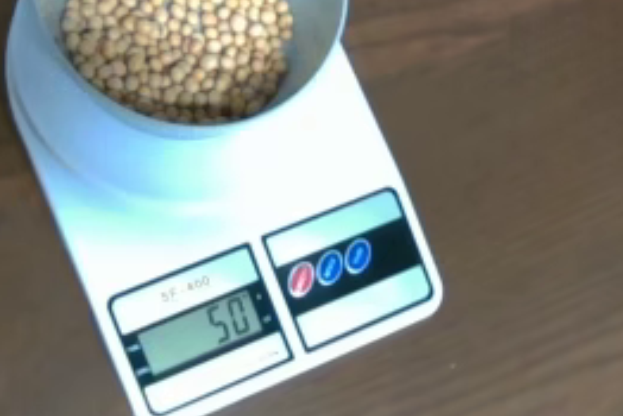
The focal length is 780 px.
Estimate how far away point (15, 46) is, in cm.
31.1
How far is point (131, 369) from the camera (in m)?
0.33
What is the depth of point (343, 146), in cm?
35.2
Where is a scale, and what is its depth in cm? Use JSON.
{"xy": [241, 231], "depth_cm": 33.9}
